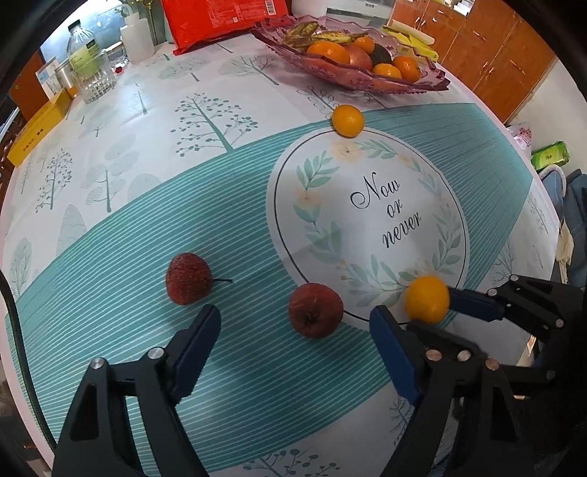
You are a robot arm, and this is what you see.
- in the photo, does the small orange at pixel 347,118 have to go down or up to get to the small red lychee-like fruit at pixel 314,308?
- down
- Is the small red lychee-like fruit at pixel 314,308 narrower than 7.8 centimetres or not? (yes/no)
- yes
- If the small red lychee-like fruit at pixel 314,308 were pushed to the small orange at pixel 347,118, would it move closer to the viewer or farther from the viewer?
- farther
